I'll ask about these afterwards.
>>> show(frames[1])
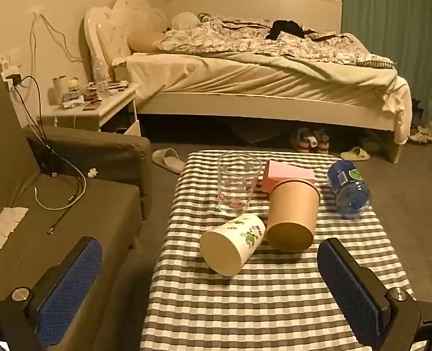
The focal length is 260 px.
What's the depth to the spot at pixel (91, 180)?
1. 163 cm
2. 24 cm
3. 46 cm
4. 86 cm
4
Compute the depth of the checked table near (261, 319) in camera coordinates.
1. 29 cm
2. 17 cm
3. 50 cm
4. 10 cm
1
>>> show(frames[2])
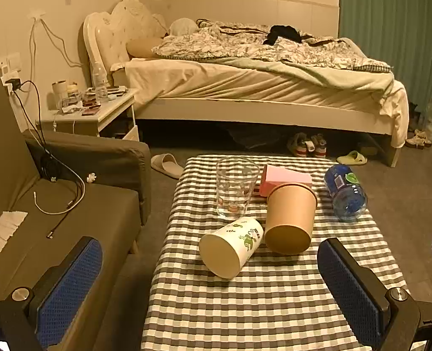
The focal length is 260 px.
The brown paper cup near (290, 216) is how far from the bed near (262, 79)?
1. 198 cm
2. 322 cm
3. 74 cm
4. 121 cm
4
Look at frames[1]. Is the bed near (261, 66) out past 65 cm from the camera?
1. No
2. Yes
2
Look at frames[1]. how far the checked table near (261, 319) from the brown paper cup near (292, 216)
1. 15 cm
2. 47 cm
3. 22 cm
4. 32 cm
1
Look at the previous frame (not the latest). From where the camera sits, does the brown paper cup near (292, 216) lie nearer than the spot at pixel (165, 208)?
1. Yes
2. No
1
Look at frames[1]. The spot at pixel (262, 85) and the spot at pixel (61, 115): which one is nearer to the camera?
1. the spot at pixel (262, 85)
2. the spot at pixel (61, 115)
2
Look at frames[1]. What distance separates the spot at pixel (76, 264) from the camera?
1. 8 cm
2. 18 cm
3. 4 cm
1
